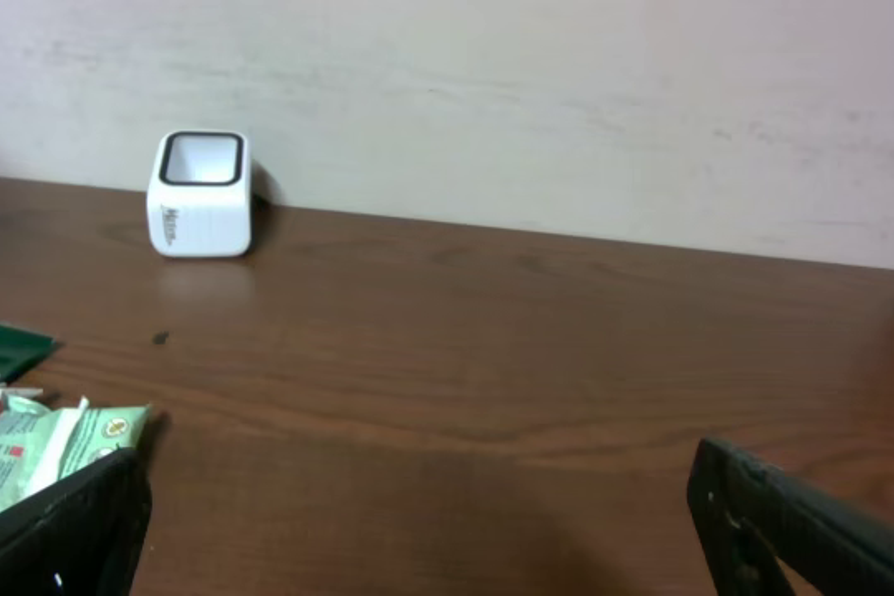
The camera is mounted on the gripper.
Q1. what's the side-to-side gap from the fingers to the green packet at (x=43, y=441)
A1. left: 186 millimetres

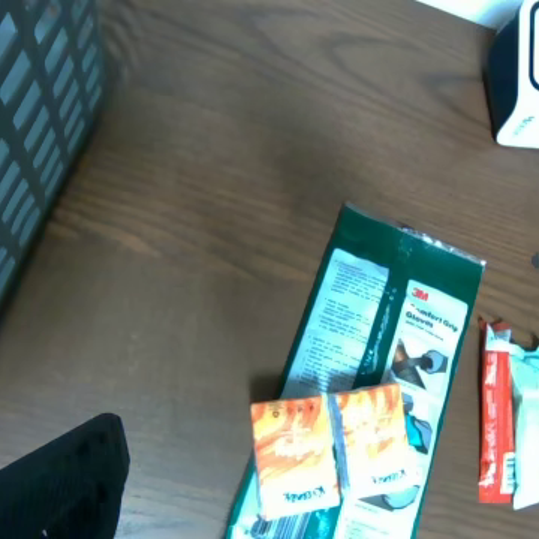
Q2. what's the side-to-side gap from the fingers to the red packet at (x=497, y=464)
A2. right: 132 millimetres

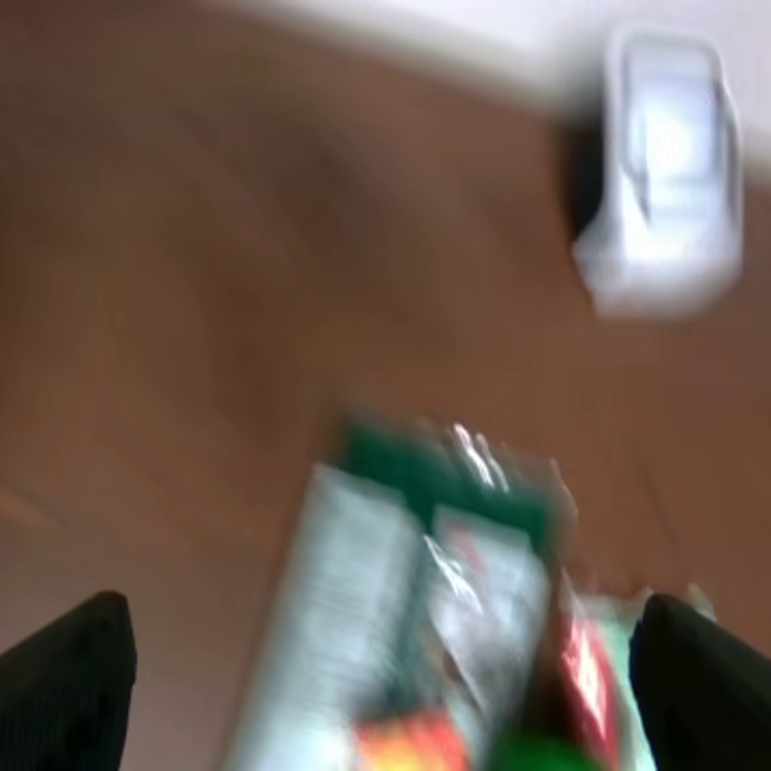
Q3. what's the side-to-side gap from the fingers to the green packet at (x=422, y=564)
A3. right: 24 millimetres

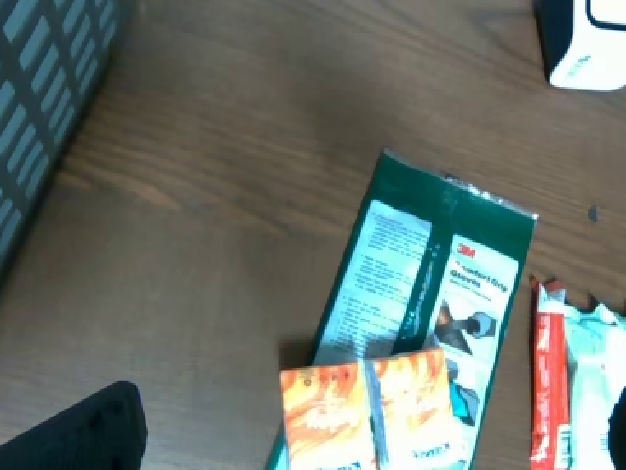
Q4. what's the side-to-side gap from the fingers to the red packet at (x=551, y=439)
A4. right: 132 millimetres

